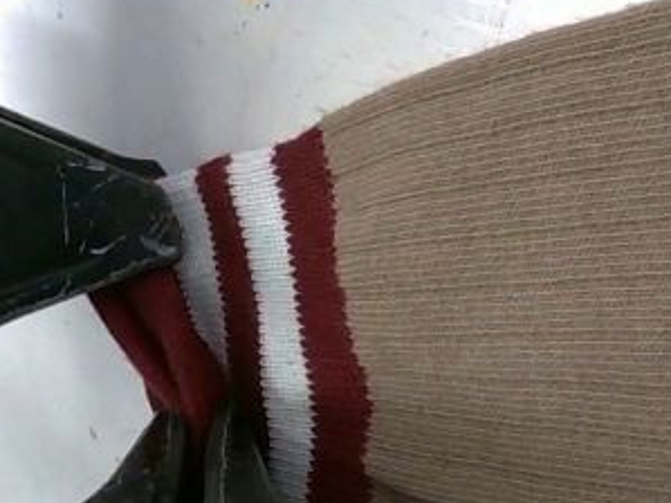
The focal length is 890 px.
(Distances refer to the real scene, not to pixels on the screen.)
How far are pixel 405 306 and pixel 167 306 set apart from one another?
51 mm

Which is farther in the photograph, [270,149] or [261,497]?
[270,149]

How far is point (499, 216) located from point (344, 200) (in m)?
0.03

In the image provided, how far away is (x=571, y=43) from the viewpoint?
0.337ft

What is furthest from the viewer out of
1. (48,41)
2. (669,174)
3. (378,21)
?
(48,41)

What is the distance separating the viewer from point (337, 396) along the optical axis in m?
0.13

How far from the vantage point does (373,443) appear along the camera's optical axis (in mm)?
127

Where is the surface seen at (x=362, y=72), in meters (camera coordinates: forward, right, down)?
(0.128, 0.003, -0.025)

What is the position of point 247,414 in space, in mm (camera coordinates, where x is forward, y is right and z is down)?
(146, -15, 27)

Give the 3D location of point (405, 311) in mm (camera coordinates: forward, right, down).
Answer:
(119, 9, 8)

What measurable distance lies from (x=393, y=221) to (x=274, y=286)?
28mm

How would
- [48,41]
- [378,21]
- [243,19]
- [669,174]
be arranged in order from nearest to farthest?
[669,174], [378,21], [243,19], [48,41]

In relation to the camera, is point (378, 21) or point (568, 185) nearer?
point (568, 185)

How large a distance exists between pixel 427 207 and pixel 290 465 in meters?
0.05

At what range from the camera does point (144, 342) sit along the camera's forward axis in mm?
155

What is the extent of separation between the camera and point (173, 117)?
0.16 m

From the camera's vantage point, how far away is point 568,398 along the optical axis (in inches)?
4.08

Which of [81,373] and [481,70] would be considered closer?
[481,70]

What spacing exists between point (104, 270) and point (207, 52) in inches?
1.63

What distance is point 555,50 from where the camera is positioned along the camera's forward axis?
0.341ft

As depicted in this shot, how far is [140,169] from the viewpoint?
0.16 metres

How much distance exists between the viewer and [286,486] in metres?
0.14

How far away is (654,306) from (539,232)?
0.01 meters
